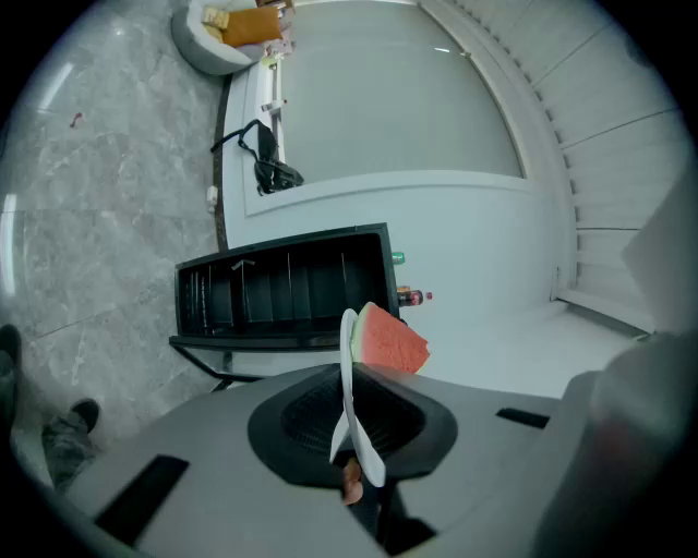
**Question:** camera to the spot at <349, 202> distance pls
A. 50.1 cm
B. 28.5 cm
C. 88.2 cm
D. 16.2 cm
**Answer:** C. 88.2 cm

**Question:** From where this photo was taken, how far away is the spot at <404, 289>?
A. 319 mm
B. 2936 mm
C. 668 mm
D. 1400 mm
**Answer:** C. 668 mm

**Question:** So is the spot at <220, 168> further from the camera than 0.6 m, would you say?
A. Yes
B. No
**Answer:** A. Yes

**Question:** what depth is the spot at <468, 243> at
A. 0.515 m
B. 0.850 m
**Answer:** B. 0.850 m

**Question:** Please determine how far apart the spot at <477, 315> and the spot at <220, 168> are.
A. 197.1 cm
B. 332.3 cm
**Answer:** A. 197.1 cm

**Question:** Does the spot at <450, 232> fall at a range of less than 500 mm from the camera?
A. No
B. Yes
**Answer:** A. No

